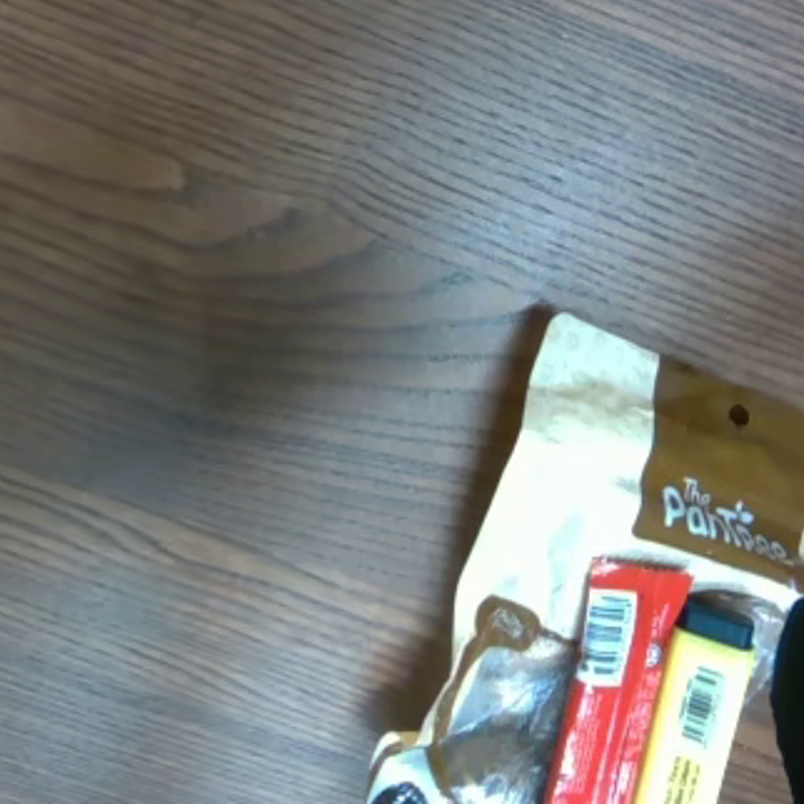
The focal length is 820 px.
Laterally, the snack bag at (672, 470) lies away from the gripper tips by 11.1cm to the right.
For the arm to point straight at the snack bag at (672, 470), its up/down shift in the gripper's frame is 7.6cm down.
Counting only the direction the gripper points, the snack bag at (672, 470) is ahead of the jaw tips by 14.8cm.
